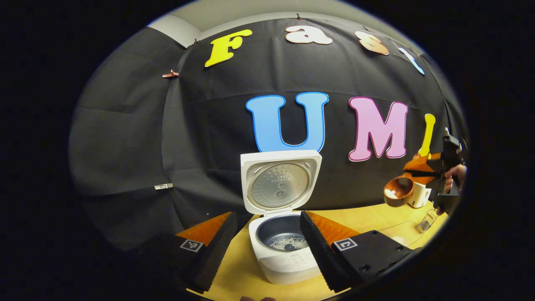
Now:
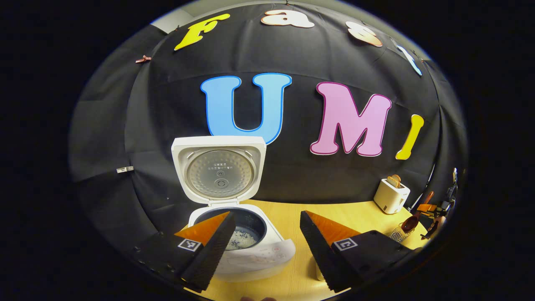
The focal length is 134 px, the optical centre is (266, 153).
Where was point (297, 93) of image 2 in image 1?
[333, 109]
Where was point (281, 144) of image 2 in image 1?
[325, 155]
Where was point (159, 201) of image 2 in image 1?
[199, 217]
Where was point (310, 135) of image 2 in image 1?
[346, 145]
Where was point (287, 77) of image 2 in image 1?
[325, 95]
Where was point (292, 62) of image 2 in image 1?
[325, 81]
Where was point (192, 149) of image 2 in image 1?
[260, 164]
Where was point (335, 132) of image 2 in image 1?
[367, 140]
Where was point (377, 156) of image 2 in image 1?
[402, 157]
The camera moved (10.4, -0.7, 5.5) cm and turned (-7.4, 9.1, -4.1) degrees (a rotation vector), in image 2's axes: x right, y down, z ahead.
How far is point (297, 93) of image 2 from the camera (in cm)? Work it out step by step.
Match in image 1: (333, 109)
Lens distortion: too large to triangulate
Depth by eye ≈ 40.1 cm
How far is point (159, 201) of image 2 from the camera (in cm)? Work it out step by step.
Match in image 1: (199, 217)
Lens distortion: too large to triangulate
Depth by eye ≈ 54.7 cm
